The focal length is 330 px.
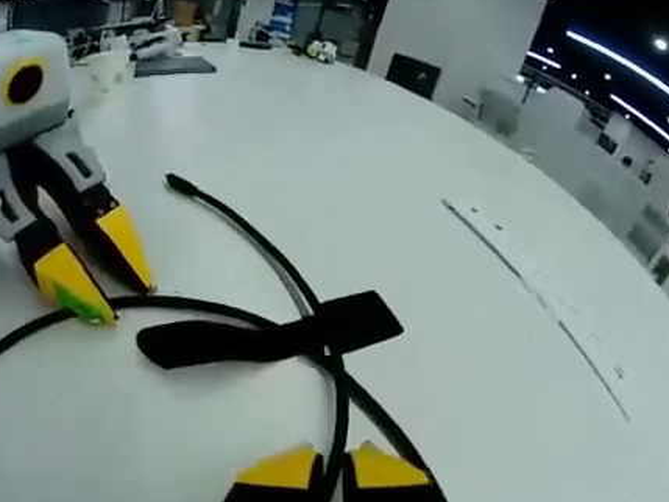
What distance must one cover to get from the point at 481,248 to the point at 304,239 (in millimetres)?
169

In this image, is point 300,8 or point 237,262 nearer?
point 237,262

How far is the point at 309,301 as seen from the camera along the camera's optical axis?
181mm

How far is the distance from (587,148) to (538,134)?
375mm

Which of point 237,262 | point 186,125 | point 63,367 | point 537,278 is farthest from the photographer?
point 186,125

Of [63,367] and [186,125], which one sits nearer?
[63,367]

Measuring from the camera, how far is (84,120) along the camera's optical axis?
1.085ft

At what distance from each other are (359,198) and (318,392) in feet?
0.631

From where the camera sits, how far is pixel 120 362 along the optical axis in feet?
0.404

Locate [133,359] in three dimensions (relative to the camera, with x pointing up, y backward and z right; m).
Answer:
(-0.048, -0.126, -0.094)

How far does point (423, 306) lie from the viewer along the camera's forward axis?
0.205m

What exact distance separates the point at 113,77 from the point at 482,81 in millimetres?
2936

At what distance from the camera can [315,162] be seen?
33.4 cm

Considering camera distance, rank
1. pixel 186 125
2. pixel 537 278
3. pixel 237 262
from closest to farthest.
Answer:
pixel 237 262
pixel 537 278
pixel 186 125

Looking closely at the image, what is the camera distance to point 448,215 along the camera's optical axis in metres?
0.319

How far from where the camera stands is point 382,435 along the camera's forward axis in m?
0.130

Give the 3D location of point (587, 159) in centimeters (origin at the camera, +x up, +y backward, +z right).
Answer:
(64.5, -159.8, 161.5)

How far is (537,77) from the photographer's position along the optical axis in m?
4.373

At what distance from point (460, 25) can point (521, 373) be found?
295.2 cm

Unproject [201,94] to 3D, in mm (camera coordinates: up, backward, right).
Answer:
(271, -478, -219)

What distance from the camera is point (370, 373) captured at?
0.156m

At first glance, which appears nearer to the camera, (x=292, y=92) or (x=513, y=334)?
(x=513, y=334)

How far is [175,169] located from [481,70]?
299.0 centimetres
